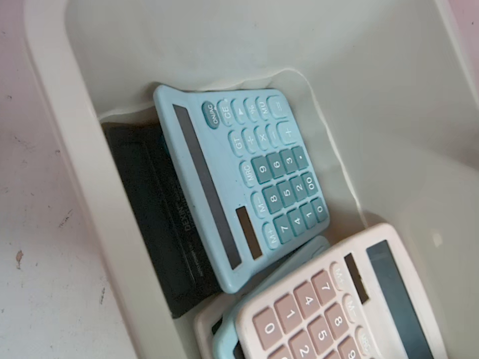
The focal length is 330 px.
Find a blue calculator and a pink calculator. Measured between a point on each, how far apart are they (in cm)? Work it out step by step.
Blue calculator: at (234, 141), depth ≈ 21.6 cm
Pink calculator: at (340, 323), depth ≈ 20.8 cm
Difference in the image plane ≈ 12.6 cm
Depth difference = 21.6 - 20.8 = 0.8 cm
Distance = sqrt(difference in the image plane^2 + depth difference^2) = sqrt(12.6^2 + 0.8^2) = 12.6 cm
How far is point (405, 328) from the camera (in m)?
0.229
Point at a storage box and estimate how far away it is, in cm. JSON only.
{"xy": [317, 16], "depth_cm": 19.8}
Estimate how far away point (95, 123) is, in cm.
10.7
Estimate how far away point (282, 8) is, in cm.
17.5
